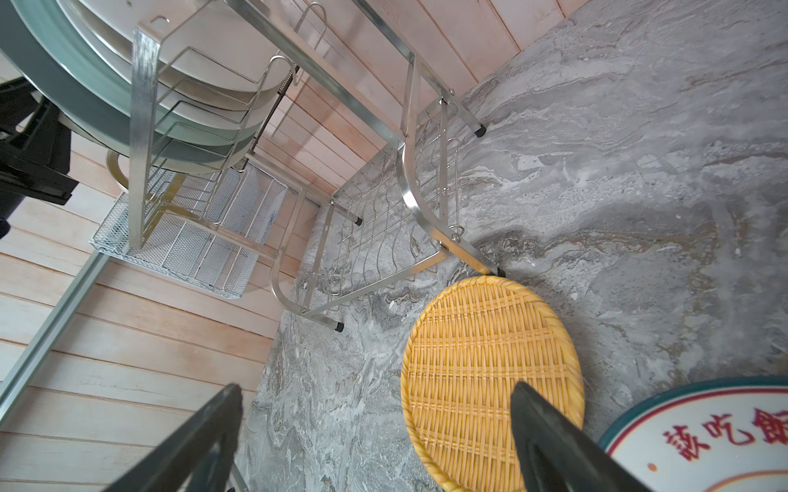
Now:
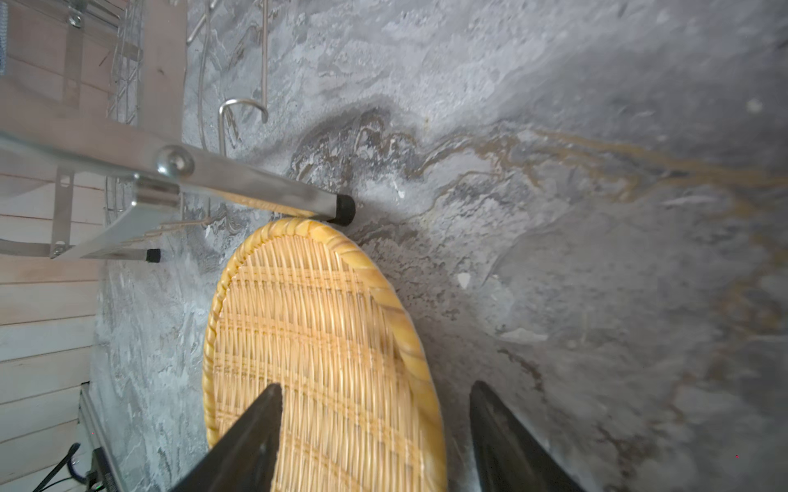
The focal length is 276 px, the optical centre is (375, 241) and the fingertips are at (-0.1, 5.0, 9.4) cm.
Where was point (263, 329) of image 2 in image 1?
[446, 344]
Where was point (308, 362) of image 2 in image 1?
[481, 356]
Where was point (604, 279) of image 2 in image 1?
[641, 282]
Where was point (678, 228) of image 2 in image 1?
[665, 258]
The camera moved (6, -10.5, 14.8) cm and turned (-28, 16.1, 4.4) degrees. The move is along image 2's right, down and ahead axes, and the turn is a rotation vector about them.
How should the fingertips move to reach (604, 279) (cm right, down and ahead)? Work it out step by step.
Same point in image 1: (641, 282)
Lens distortion: small
Without the rotation = (641, 282) rotated by (28, -16.1, -4.4) degrees = (528, 132)
Disparity in y = 132 - 279 = -147 px
Pixels from centre = 132 - 241 = -109 px
Depth = (focal length · move down - pixels from centre · move ahead) / disparity = (276 · (-10.5) - (-109) · 14.8) / (-147) = (-2898 - (-1613.2)) / (-147) = -1284.8 / (-147) = 8.7 cm
Right of the camera = (x - centre x) · depth / focal length = (604 - 375) · 8.7 / 276 = 7.2 cm
Down from the camera = (y - centre y) · depth / focal length = (279 - 241) · 8.7 / 276 = 1.2 cm
From the fingertips = (right, down, depth) - fingertips = (7.2, 1.2, 8.7) - (-0.1, 5.0, 9.4) = (7.3, -3.8, -0.7) cm
Between the fingers? no
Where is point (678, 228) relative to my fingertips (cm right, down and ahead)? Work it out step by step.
Same point in image 1: (665, 258)
Lens distortion: small
Without the rotation = (665, 258) rotated by (28, -16.1, -4.4) degrees = (551, 109)
Disparity in x = 551 - 678 = -127 px
Pixels from centre = 551 - 375 = 176 px
Depth = (focal length · move right - pixels from centre · move ahead) / disparity = (276 · 6 - 176 · 14.8) / (-127) = (1656 - 2604.8) / (-127) = -948.8 / (-127) = 7.5 cm
Right of the camera = (x - centre x) · depth / focal length = (678 - 375) · 7.5 / 276 = 8.2 cm
Down from the camera = (y - centre y) · depth / focal length = (228 - 241) · 7.5 / 276 = -0.4 cm
From the fingertips = (right, down, depth) - fingertips = (8.2, -0.4, 7.5) - (-0.1, 5.0, 9.4) = (8.3, -5.4, -1.9) cm
Between the fingers? no
